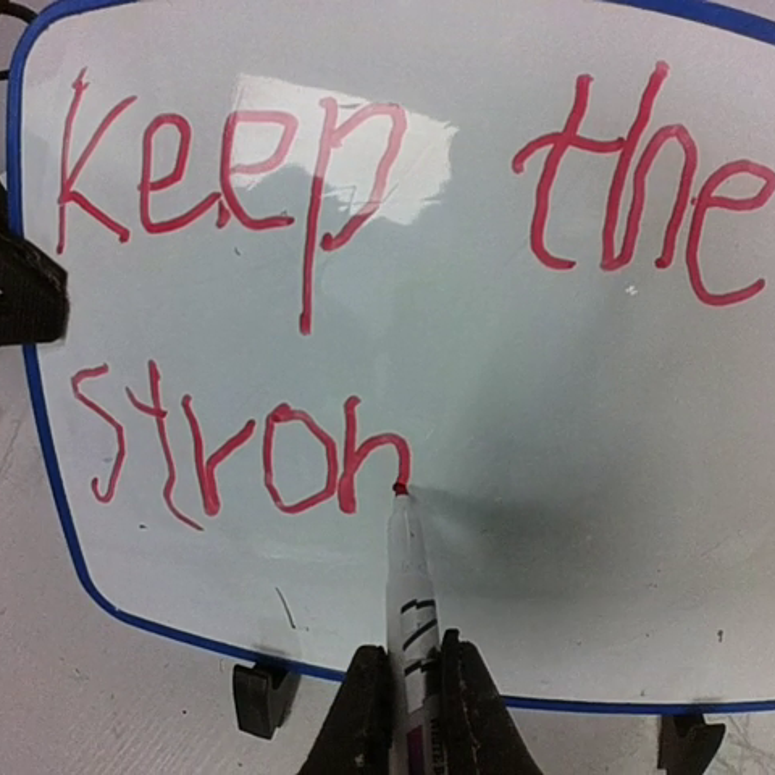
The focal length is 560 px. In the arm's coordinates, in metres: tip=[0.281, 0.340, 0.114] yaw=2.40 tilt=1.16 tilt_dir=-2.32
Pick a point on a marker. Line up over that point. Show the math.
Marker: at (404, 565)
Spot straight below the gripper: (424, 671)
Error right in the picture ≈ -0.003 m
Error up in the picture ≈ 0.024 m
Picture right, in the arm's axes = (cos(yaw), sin(yaw)) = (cos(2.40), sin(2.40)) = (-0.737, 0.675)
Picture up, in the arm's axes = (-sin(yaw), cos(yaw)) = (-0.675, -0.737)
Move = error right · picture right + error up · picture up = -0.003 · (-0.737, 0.675) + 0.024 · (-0.675, -0.737) = (-0.014, -0.020) m
Goal = tip + move = (0.281, 0.340) + (-0.014, -0.020) = (0.267, 0.320) m
Length of the move = √((-0.014)² + (-0.020)²) = 0.024 m
Lined up before moving (within 0.02 m)? 0.024 ≥ 0.02, so no
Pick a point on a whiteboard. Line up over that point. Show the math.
Whiteboard: at (586, 485)
Spot straight below the gripper: (424, 671)
Error right in the picture ≈ 0.042 m
Error up in the picture ≈ 0.046 m
Picture right, in the arm's axes = (cos(yaw), sin(yaw)) = (cos(2.40), sin(2.40)) = (-0.737, 0.675)
Picture up, in the arm's axes = (-sin(yaw), cos(yaw)) = (-0.675, -0.737)
Move = error right · picture right + error up · picture up = 0.042 · (-0.737, 0.675) + 0.046 · (-0.675, -0.737) = (-0.062, -0.006) m
Goal = tip + move = (0.281, 0.340) + (-0.062, -0.006) = (0.219, 0.334) m
Length of the move = √((-0.062)² + (-0.006)²) = 0.062 m
Lined up before moving (within 0.02 m)? 0.062 ≥ 0.02, so no
